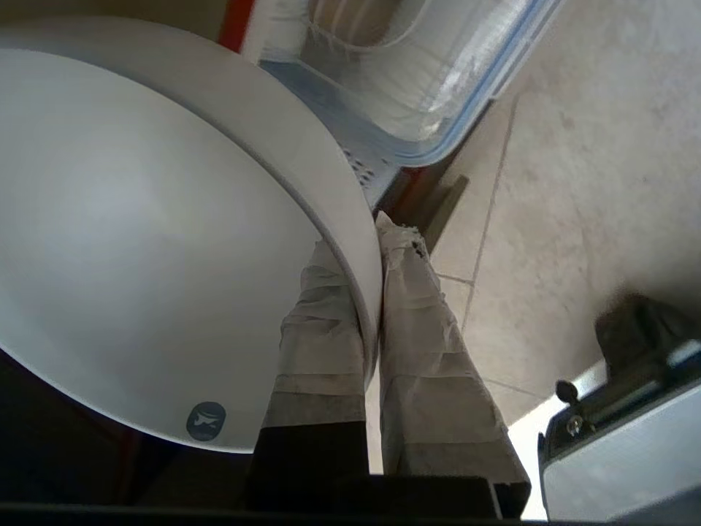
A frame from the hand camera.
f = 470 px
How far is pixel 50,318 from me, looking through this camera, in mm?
140 mm
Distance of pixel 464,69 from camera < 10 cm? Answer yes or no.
no
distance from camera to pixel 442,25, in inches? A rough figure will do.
12 in
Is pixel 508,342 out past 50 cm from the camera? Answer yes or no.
yes
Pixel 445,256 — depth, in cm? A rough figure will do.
74 cm
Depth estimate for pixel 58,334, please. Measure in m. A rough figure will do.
0.14 m
